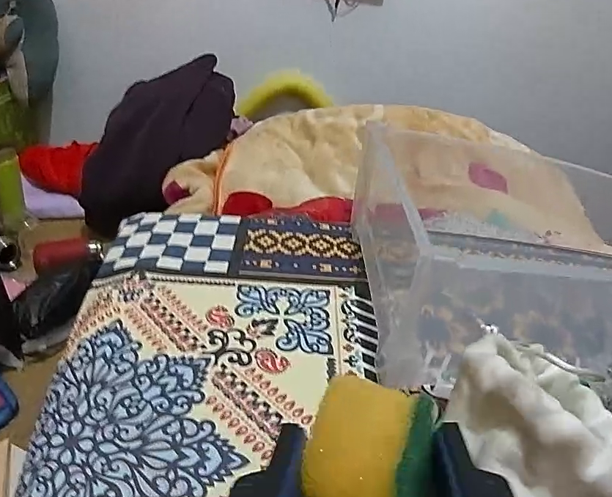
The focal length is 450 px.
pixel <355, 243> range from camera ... 0.301 metres
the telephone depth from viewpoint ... not in frame
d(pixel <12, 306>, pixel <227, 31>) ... 1.223 metres
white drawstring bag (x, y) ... <555, 450>
